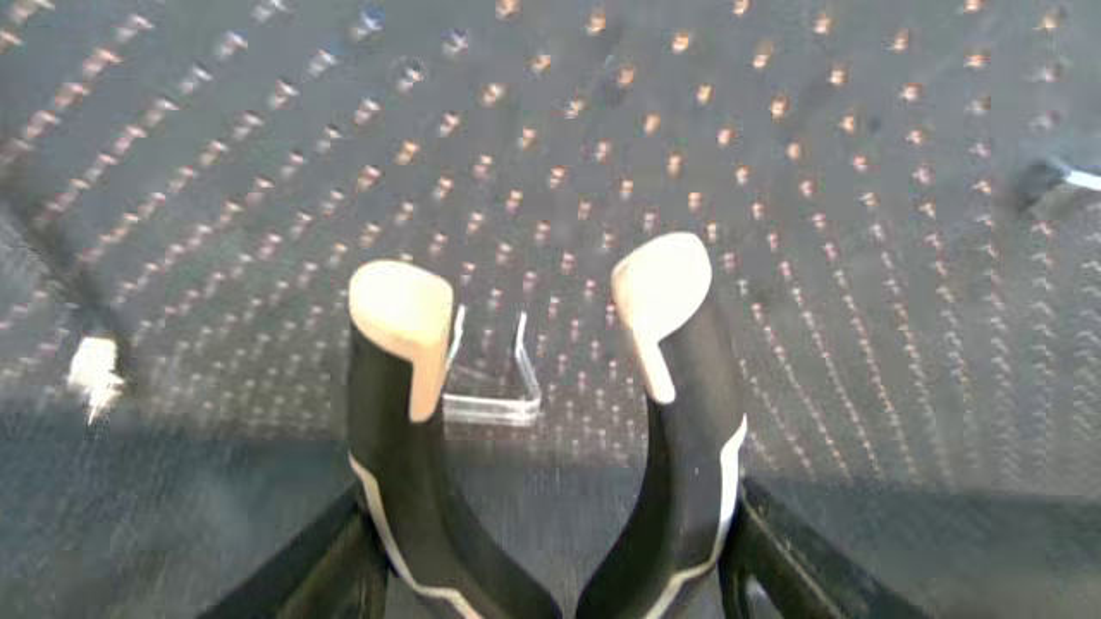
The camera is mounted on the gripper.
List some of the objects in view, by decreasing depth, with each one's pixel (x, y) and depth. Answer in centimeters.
1. silver metal piece: [473, 410]; 30.6 cm
2. white plastic piece: [92, 373]; 27.4 cm
3. white plastic piece: [403, 308]; 7.3 cm
4. white plastic piece: [659, 286]; 7.1 cm

